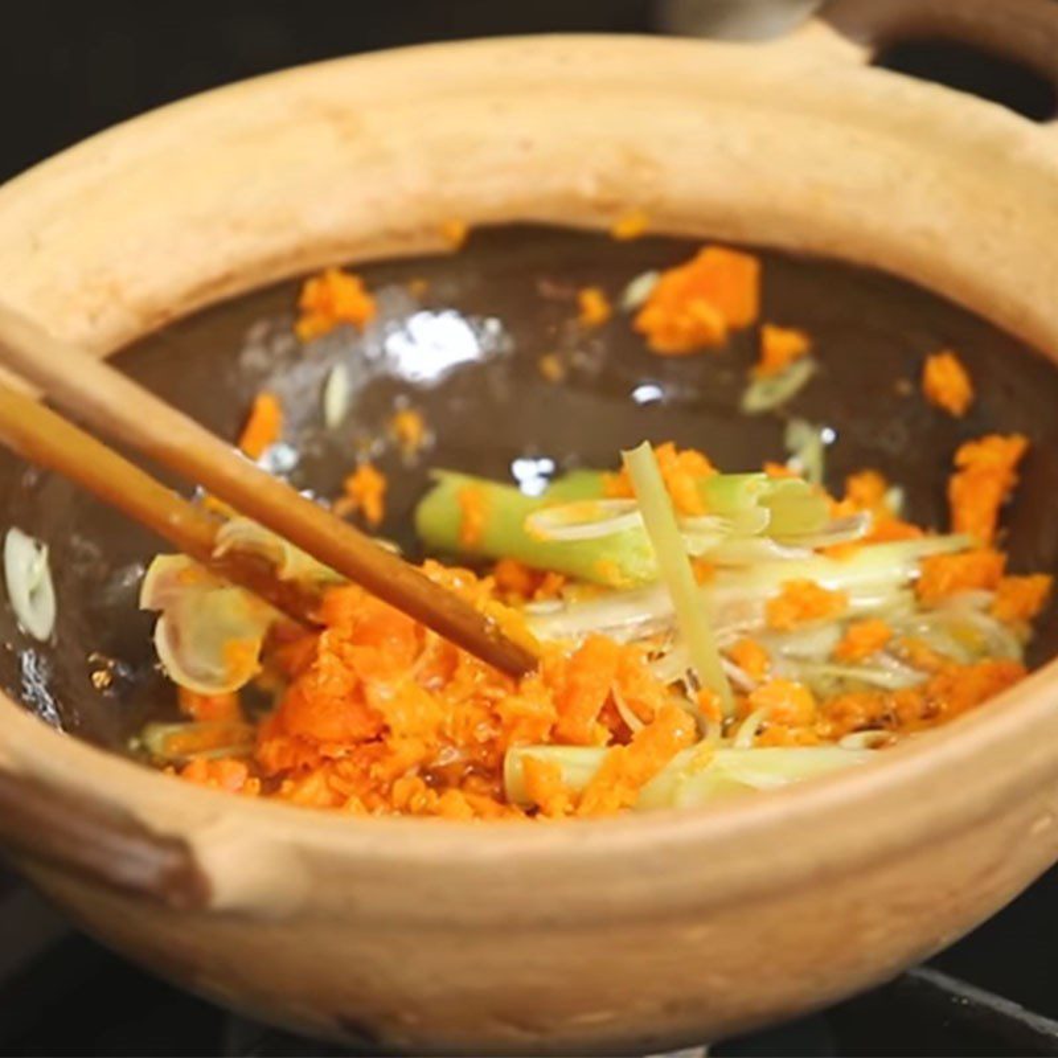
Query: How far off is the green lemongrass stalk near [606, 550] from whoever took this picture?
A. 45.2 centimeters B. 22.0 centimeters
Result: A. 45.2 centimeters
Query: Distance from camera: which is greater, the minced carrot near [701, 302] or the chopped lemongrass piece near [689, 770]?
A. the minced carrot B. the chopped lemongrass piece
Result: A. the minced carrot
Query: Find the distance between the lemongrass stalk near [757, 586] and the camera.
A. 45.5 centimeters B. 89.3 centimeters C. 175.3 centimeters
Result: A. 45.5 centimeters
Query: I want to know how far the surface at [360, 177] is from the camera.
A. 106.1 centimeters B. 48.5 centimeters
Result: B. 48.5 centimeters
